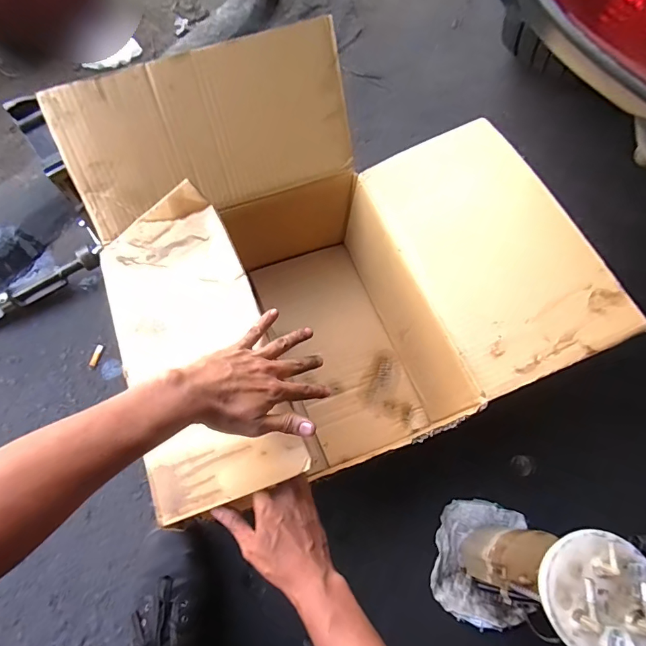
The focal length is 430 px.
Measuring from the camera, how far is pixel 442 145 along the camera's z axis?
67.5cm

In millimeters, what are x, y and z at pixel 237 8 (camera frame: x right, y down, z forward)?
(-214, -771, 1094)

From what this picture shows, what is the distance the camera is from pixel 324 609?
1.311ft

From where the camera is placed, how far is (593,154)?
3.215 ft

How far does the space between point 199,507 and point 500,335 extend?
443mm

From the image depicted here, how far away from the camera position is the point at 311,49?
610 millimetres

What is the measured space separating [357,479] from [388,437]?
0.311 feet

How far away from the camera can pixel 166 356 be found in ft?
1.78

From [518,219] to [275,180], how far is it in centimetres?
35.4

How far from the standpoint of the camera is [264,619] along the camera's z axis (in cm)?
63.7

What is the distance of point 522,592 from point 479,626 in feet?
0.59

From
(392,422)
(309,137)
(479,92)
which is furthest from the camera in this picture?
(479,92)

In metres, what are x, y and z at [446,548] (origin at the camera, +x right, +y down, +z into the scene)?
(0.200, 0.367, 0.681)

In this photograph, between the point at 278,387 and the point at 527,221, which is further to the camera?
the point at 527,221

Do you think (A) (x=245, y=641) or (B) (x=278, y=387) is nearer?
(B) (x=278, y=387)

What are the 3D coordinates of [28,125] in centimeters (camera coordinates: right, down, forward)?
(-43.2, -28.9, 61.6)

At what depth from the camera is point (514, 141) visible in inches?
41.56

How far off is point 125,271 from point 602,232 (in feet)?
3.22

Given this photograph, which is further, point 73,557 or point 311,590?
point 73,557

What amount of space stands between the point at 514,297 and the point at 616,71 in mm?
309

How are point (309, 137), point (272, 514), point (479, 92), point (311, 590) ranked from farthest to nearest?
point (479, 92)
point (309, 137)
point (272, 514)
point (311, 590)

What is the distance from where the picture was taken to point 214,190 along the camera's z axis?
653 mm

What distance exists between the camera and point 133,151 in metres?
0.60
